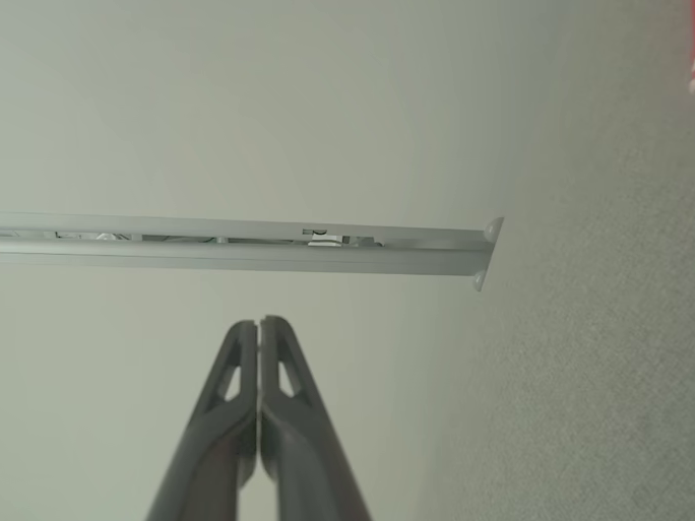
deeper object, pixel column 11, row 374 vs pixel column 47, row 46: Pixel column 11, row 374.
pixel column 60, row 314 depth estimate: 29 inches.
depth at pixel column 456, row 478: 19 inches.
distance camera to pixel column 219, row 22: 23 inches.
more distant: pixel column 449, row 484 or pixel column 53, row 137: Pixel column 53, row 137.
